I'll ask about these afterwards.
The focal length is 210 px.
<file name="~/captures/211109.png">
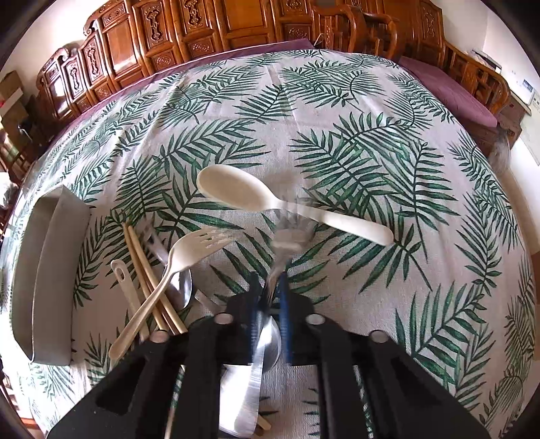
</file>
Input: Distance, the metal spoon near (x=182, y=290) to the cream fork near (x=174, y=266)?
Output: It's about 0.8 inches.
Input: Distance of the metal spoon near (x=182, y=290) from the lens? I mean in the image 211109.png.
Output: It's about 5.2 inches away.
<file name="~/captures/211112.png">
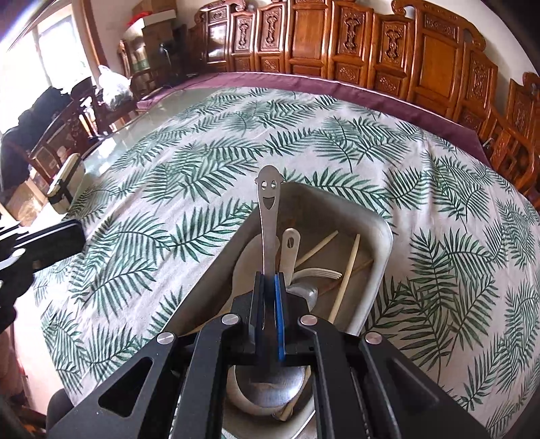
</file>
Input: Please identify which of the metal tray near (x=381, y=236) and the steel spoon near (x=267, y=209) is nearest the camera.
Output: Closer: the steel spoon
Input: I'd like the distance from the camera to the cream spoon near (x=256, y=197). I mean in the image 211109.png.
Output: Estimated at 6.2 inches.
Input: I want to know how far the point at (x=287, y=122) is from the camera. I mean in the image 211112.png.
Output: Somewhere near 14.6 inches.
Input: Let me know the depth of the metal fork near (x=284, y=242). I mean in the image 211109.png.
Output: The metal fork near (x=284, y=242) sits about 5.7 inches away.
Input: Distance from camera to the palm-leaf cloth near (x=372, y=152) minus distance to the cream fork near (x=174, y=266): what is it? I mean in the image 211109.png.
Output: 2.0 inches, approximately.
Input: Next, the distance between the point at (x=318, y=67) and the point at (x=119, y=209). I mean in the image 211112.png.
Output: About 45.3 inches, straight-line.
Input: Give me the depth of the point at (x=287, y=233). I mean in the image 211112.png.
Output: It's about 7.1 inches away.
